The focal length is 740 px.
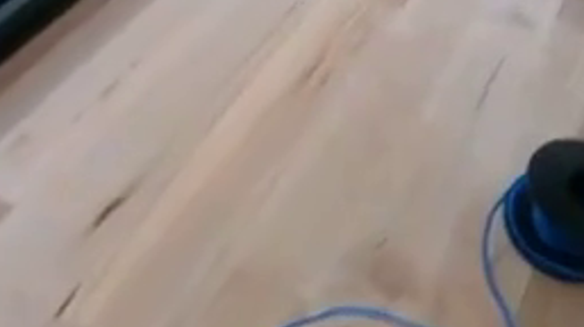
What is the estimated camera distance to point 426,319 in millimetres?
330

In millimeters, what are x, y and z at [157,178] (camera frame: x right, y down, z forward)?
(-60, 8, 364)

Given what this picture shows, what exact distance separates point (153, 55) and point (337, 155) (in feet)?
0.356

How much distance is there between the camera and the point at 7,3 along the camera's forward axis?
40.4 centimetres

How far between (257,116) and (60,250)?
0.117 meters

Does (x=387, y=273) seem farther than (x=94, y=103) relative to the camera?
No

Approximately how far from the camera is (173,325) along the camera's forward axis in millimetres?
317

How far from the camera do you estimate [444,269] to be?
0.348 meters

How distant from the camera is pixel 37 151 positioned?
1.203 feet

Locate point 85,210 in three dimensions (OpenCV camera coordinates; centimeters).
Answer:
(-8.8, 2.2, 34.9)

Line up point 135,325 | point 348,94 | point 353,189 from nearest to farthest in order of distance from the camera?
point 135,325 < point 353,189 < point 348,94

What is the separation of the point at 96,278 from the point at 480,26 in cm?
27.8

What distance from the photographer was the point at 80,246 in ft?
1.105

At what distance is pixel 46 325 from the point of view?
0.313 m

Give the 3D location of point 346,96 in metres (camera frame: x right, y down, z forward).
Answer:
(0.031, -0.036, 0.411)

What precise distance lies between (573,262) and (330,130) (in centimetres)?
14.3

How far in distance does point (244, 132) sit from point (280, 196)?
0.042 m

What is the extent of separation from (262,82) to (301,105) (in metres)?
0.024

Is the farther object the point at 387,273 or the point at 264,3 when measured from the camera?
the point at 264,3

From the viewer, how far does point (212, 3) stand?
1.454ft

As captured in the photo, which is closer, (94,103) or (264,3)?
(94,103)

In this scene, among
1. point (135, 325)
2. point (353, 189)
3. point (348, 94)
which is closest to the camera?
point (135, 325)

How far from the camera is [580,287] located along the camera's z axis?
1.146 feet
